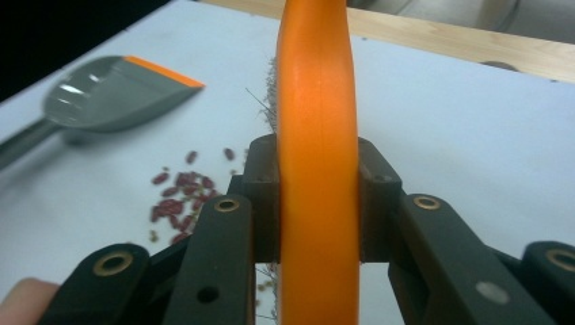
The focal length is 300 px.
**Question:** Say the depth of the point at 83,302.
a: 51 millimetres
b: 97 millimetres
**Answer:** a

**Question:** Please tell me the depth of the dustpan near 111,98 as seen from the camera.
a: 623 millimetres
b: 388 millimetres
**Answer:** b

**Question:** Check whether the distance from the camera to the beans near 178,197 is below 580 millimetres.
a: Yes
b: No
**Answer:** a

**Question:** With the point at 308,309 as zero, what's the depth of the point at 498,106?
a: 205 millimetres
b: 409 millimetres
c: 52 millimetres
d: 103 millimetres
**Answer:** a

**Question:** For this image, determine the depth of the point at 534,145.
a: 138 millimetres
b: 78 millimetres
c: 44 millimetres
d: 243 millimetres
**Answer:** d

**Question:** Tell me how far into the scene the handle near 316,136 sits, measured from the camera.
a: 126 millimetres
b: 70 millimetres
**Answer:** b

